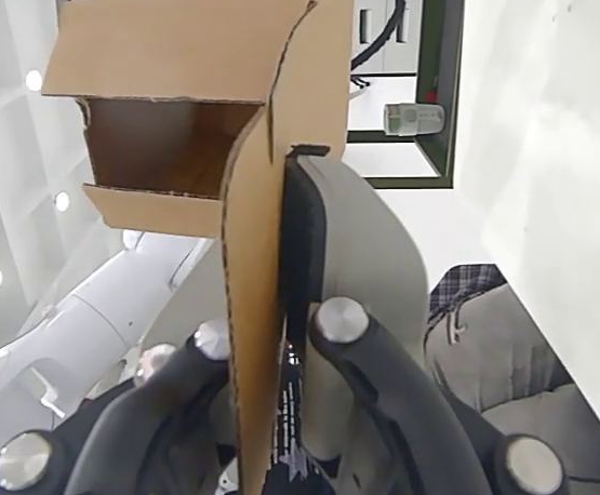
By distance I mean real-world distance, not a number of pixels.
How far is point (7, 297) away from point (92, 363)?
530.9 cm

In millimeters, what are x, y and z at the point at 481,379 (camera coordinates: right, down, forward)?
(249, 189, 745)

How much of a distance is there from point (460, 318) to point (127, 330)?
0.48 meters

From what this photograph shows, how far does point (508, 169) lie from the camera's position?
48.1 centimetres

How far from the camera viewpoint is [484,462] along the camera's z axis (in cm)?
7.6

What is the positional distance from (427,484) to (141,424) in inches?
1.50

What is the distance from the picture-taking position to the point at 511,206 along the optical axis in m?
0.48

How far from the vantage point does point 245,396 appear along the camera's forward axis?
0.279 feet

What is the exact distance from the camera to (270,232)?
10.1 cm

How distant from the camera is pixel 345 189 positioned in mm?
106

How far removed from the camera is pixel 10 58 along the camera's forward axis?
486.3 centimetres

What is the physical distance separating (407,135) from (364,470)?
1.17 m

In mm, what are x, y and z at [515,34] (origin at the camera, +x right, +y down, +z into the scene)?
(185, -185, 435)

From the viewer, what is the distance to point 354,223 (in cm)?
9.9

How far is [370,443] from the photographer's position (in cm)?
8.1

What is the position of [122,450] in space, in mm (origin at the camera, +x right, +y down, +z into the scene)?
(-23, 26, 67)
